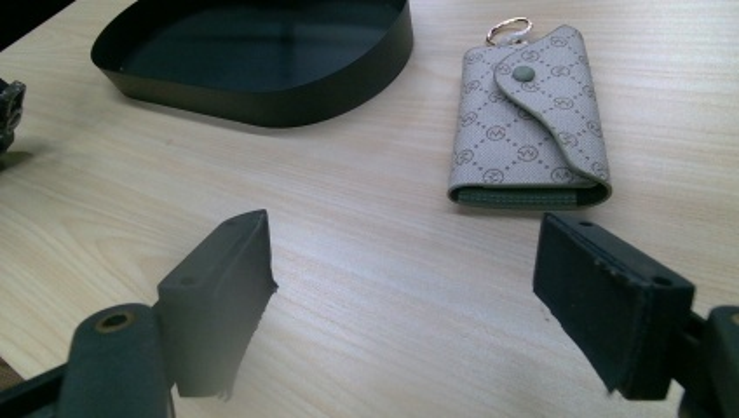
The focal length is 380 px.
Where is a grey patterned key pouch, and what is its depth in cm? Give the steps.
Location: (530, 164)
Opposite edges: (459, 113), (596, 113)
Size in pixels = 596 - 459 = 137 px
Physical size ≈ 6.1 cm
Distance from the camera = focal length · physical size / size in pixels = 380 · 6.1 / 137 = 16.9 cm
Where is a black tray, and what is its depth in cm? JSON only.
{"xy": [265, 63], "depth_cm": 29.6}
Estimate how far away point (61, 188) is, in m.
0.266
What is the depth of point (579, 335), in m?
0.082
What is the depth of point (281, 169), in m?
0.225
